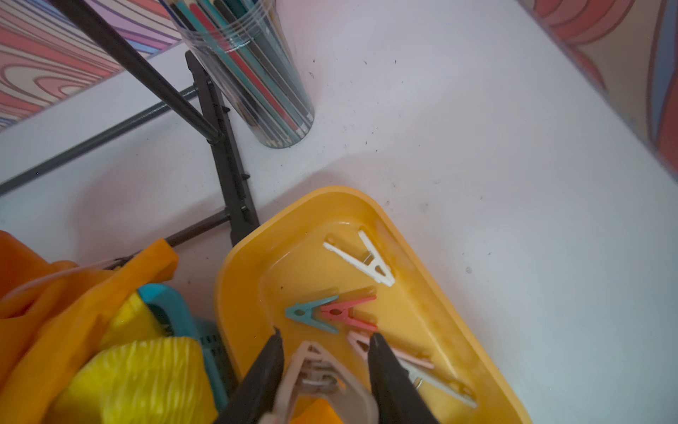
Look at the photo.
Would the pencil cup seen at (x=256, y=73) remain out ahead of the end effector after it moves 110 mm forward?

Yep

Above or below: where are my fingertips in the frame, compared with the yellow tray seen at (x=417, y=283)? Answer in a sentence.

In the frame, the fingertips are below the yellow tray seen at (x=417, y=283).

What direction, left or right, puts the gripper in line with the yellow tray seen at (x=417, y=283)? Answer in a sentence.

The yellow tray seen at (x=417, y=283) is positioned to the gripper's right.

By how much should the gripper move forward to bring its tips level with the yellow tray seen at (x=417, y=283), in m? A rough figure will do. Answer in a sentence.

The approach depth from the fingertips to the yellow tray seen at (x=417, y=283) is about 0.10 m.

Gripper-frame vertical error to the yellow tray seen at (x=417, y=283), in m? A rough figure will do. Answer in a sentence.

The TCP, moving up or down in gripper coordinates to center on the yellow tray seen at (x=417, y=283), needs to go 0.06 m down.

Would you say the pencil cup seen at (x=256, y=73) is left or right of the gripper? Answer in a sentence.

Relative to the gripper, the pencil cup seen at (x=256, y=73) is on the left.

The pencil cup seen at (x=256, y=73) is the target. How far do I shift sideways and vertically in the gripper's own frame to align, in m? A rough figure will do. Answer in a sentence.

In the gripper frame, pointing the fingers straight at the pencil cup seen at (x=256, y=73) calls for a shift of 0.06 m left and 0.10 m up.

